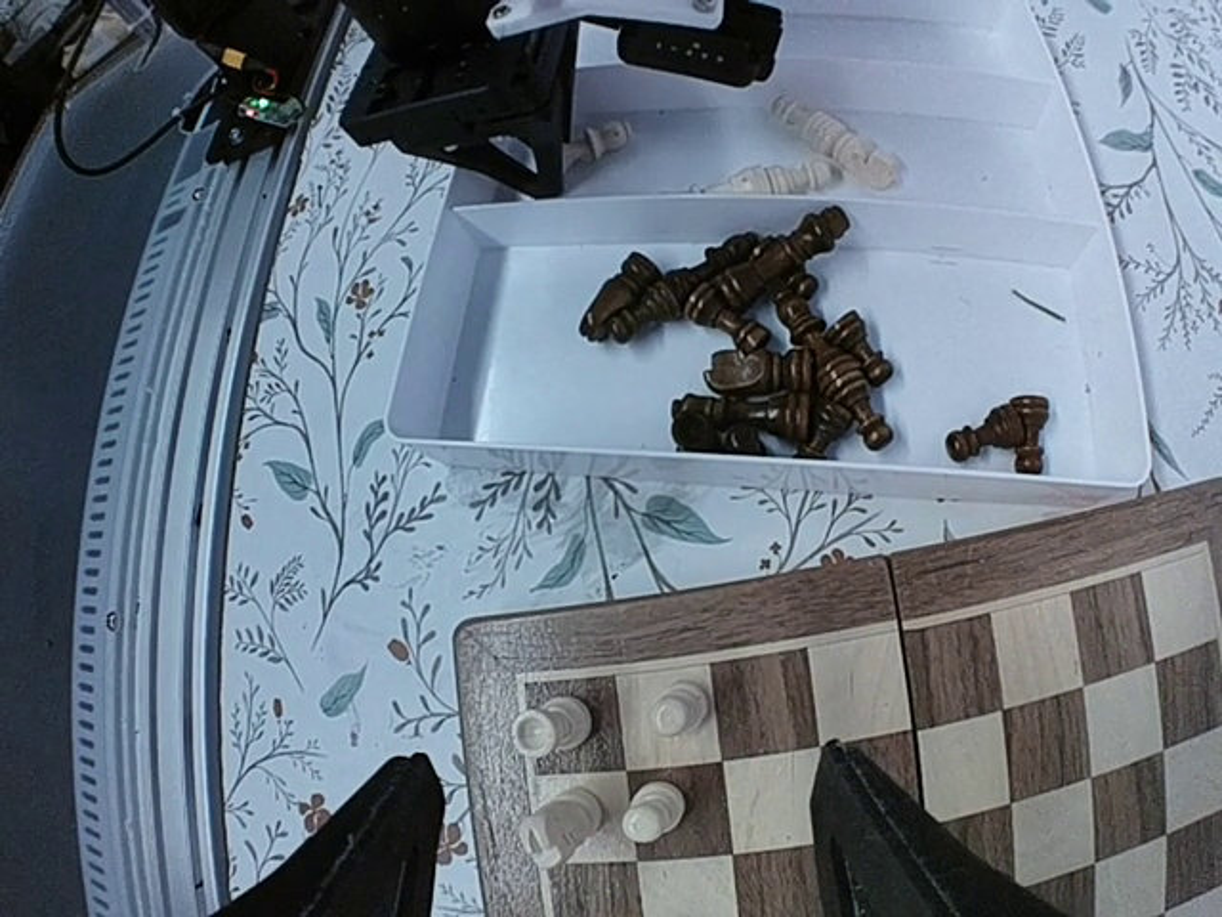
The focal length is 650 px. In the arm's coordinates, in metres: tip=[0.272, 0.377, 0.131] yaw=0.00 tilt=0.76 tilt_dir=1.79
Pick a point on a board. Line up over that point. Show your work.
Board: at (1037, 663)
Where the gripper would land: (684, 724)
Error right in the image ≈ 0.111 m
Error up in the image ≈ 0.007 m
Image right, in the arm's axes = (cos(yaw), sin(yaw)) = (cos(0.00), sin(0.00)) = (1.000, 0.000)
Image up, in the arm's axes = (-sin(yaw), cos(yaw)) = (0.000, 1.000)
Move = error right × image right + error up × image up = 0.111 × (1.000, 0.000) + 0.007 × (0.000, 1.000) = (0.111, 0.007) m
Goal = tip + move = (0.272, 0.377) + (0.111, 0.007) = (0.383, 0.384) m
Distance to move = √(0.111² + 0.007²) = 0.111 m
Lined up before moving (within 0.02 m)? 0.111 ≥ 0.02, so no
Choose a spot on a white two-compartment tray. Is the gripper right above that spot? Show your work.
White two-compartment tray: at (948, 81)
Where the gripper would land: (684, 724)
Error right in the image ≈ 0.134 m
Error up in the image ≈ 0.244 m
Image right, in the arm's axes = (cos(yaw), sin(yaw)) = (cos(0.00), sin(0.00)) = (1.000, 0.000)
Image up, in the arm's axes = (-sin(yaw), cos(yaw)) = (0.000, 1.000)
Move = error right × image right + error up × image up = 0.134 × (1.000, 0.000) + 0.244 × (0.000, 1.000) = (0.134, 0.244) m
Goal = tip + move = (0.272, 0.377) + (0.134, 0.244) = (0.406, 0.621) m
Distance to move = √(0.134² + 0.244²) = 0.278 m
Lined up (within 0.02 m)? 0.278 ≥ 0.02, so no
